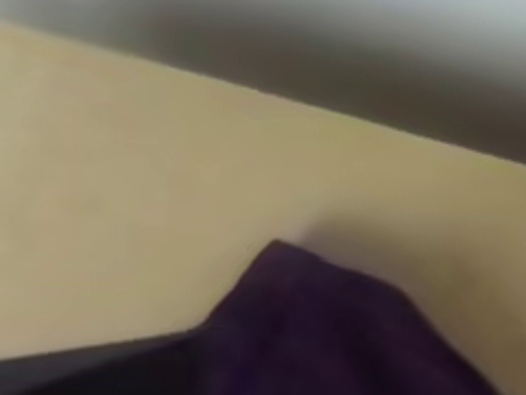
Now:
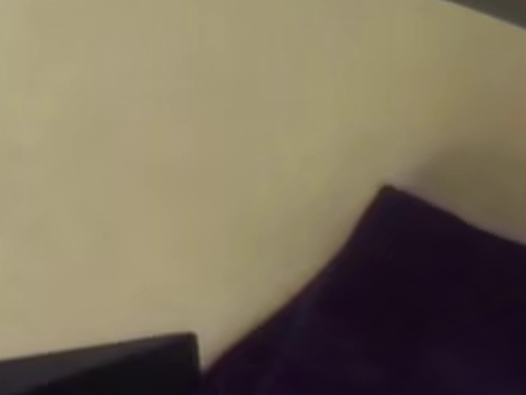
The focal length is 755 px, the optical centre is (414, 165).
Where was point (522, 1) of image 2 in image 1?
[471, 117]
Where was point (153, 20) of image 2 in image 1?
[134, 140]
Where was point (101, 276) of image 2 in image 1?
[92, 306]
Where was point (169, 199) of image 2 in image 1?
[140, 258]
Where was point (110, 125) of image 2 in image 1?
[102, 210]
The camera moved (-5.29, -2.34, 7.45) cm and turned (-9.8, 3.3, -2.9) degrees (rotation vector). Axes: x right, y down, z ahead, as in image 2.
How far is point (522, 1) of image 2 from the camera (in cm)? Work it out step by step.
Same point in image 1: (471, 117)
Lens distortion: small
Corrected for the turn = (471, 117) rotated by (9.8, -3.3, 2.9) degrees = (434, -13)
Parallax in x = 434 - 522 = -88 px
Pixels from centre = 434 - 414 = 20 px
Depth = (focal length * move right - pixels from centre * move ahead) / parallax = (755 * (-5.29) - 20 * 7.45) / (-88) = (-3993.95 - 149) / (-88) = -4142.95 / (-88) = 47.1 cm
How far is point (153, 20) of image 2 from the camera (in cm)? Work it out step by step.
Same point in image 1: (134, 140)
Lens distortion: too large to triangulate
Depth ~ 19.8 cm
